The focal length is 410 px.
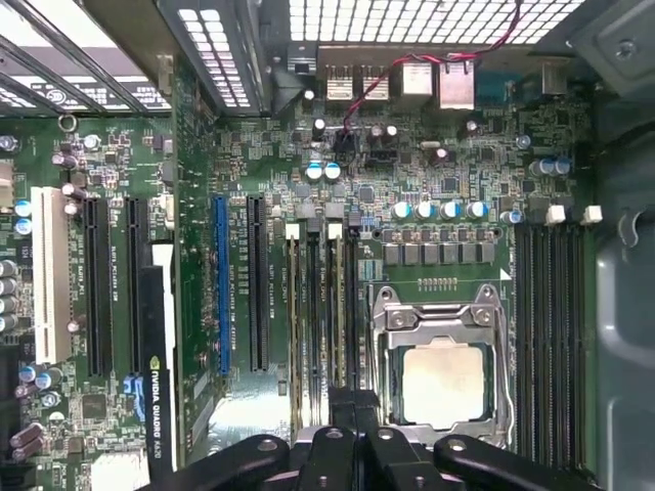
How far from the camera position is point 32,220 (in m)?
0.19

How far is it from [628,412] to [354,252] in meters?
0.16

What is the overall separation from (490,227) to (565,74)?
84 mm

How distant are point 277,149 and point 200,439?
0.465ft

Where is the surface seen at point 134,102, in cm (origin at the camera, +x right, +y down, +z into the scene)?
(-9.2, -7.2, 19.3)

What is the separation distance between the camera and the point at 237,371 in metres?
0.21

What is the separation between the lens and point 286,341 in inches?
8.42

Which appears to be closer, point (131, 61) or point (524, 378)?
point (131, 61)

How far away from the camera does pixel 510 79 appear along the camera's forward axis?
21.1 cm

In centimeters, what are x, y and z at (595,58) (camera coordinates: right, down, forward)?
(11.5, -8.2, 17.1)

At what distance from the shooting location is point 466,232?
0.22 m

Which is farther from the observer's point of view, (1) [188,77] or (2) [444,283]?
(2) [444,283]

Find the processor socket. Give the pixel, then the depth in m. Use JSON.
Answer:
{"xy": [442, 382], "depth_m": 0.213}

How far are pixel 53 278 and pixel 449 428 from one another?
214mm

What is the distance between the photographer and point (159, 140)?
0.686 feet

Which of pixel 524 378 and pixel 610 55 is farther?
pixel 524 378

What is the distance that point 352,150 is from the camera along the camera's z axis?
0.21 m

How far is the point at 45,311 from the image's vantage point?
0.19 meters
